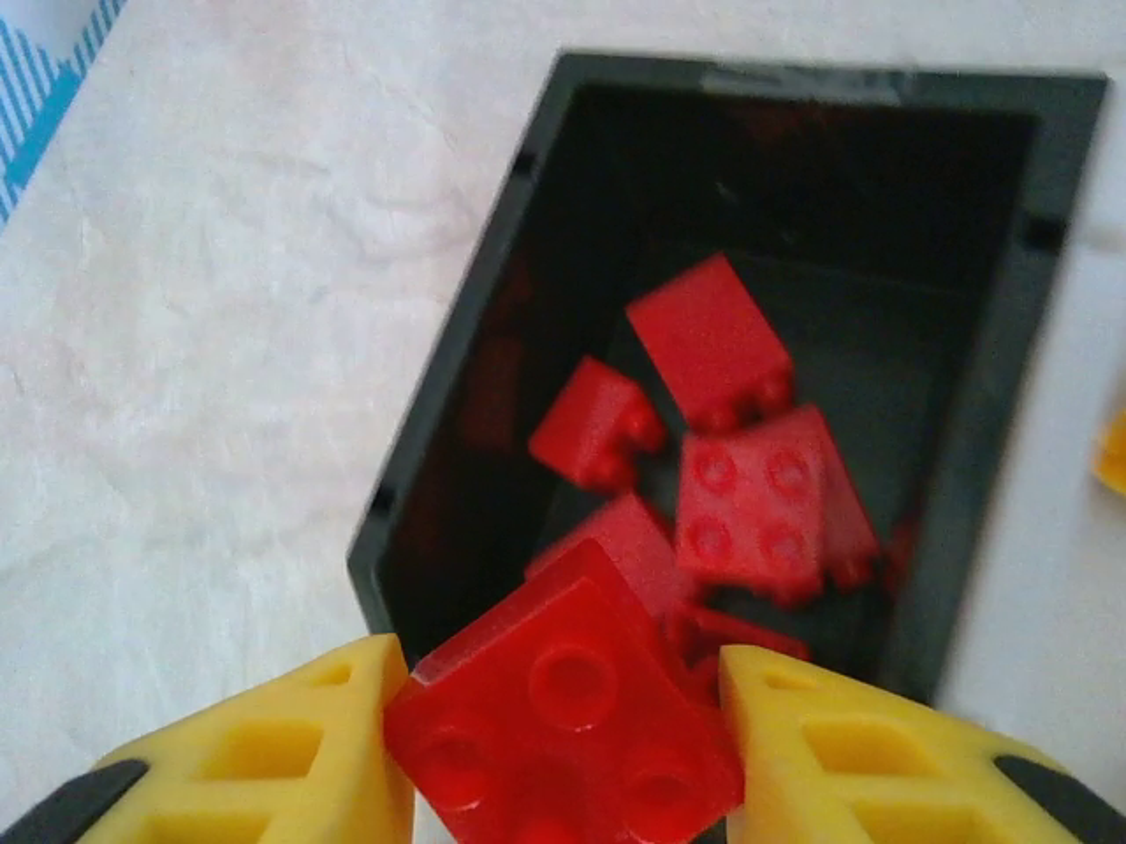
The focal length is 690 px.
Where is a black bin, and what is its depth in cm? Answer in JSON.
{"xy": [885, 206], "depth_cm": 17.3}
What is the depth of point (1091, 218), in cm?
12.2
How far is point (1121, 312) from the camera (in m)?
0.12
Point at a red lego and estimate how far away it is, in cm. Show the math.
Location: (722, 359)
Endpoints: (676, 279), (752, 413)
Size in the image = sqrt((752 - 676)^2 + (413 - 279)^2) = 154 px
True size: about 4.4 cm
Distance = focal length * true size / size in the image = 690 * 4.4 / 154 = 19.7 cm
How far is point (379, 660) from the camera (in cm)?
8.4
